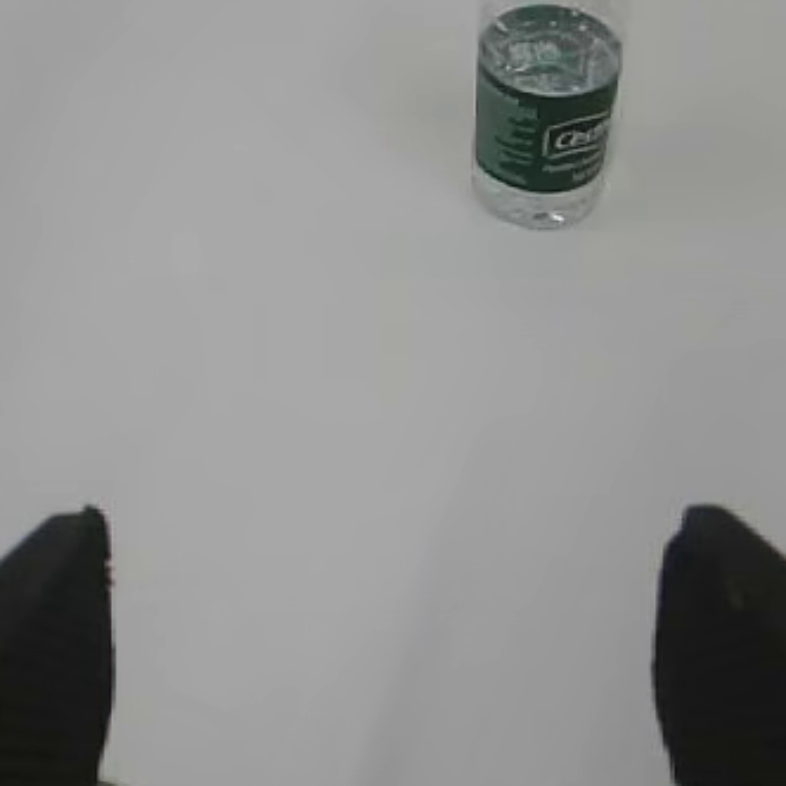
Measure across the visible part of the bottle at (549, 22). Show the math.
Physical span: about 5.5 cm
Endpoints: (482, 16), (624, 29)
Span in the image = sqrt((624 - 482)^2 + (29 - 16)^2) = 143 px
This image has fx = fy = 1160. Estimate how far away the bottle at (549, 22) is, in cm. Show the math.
Distance = focal length * physical span / span in the image = 1160 * 5.5 / 143 = 44.6 cm
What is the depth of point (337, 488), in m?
0.436
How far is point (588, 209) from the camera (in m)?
0.518
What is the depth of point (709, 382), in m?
0.460
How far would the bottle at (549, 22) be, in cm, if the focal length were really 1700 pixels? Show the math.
Distance = focal length * physical span / span in the image = 1700 * 5.5 / 143 = 65.4 cm
